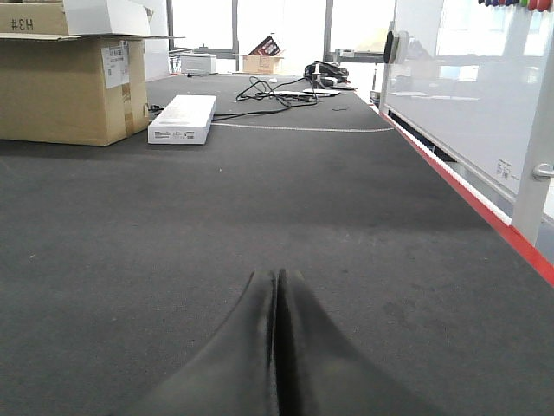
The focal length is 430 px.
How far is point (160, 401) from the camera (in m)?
0.060
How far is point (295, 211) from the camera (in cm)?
67.8
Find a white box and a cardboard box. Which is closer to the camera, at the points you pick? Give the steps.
White box: pixel (183, 123), depth ≈ 108.2 cm
Cardboard box: pixel (67, 90), depth ≈ 97.5 cm
Comparison: 97.5 < 108.2
Closer: cardboard box
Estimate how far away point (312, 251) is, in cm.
54.9
